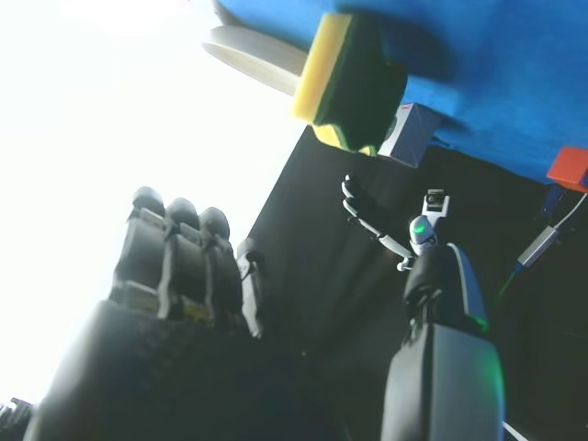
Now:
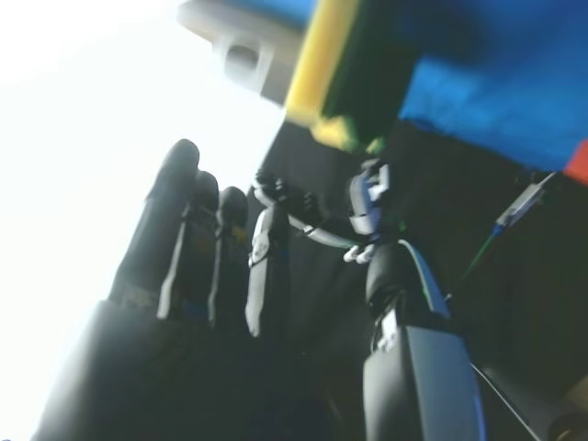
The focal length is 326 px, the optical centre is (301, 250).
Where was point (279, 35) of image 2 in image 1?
[293, 54]
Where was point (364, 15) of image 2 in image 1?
[354, 35]
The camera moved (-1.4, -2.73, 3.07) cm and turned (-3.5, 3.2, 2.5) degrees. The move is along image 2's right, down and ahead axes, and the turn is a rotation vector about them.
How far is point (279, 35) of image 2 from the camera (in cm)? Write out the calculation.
In image 1: (293, 54)
Lens distortion: too large to triangulate
Depth by eye ≈ 24.3 cm
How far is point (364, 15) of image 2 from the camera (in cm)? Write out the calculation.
In image 1: (354, 35)
Lens distortion: too large to triangulate
Depth by eye ≈ 14.2 cm
